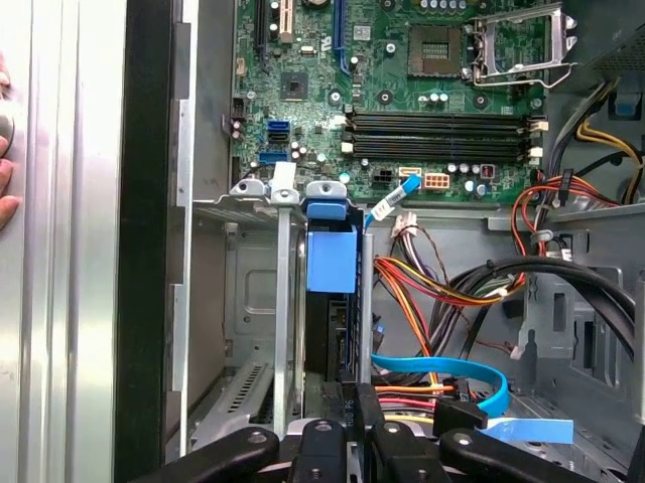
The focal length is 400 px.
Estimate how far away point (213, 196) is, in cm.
28.3
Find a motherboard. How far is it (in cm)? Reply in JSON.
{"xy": [357, 91], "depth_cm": 31.5}
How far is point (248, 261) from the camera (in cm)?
33.0
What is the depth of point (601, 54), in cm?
26.2
